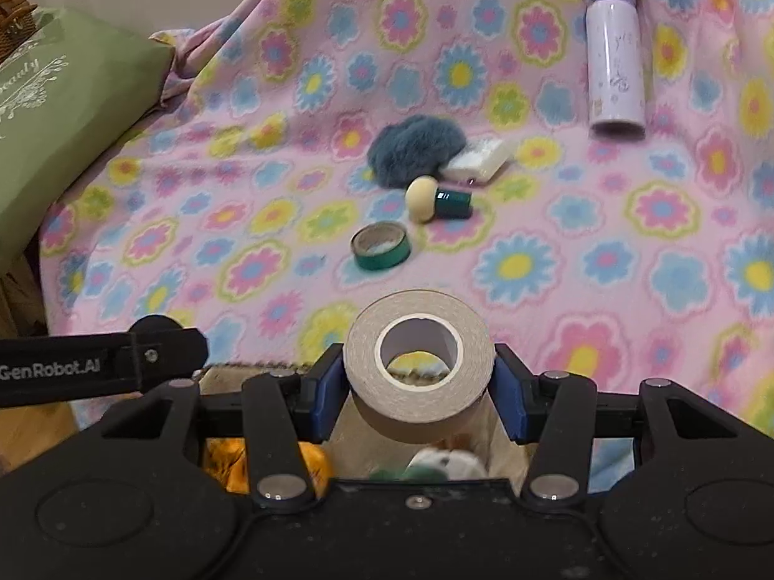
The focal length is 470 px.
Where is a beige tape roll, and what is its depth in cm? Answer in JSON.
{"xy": [403, 323], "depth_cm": 13.6}
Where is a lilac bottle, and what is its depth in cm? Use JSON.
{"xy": [611, 14], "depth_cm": 43.6}
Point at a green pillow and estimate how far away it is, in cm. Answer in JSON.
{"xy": [37, 154], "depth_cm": 42.0}
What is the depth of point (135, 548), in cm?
3.8
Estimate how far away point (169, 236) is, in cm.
46.8
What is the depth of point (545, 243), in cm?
35.7
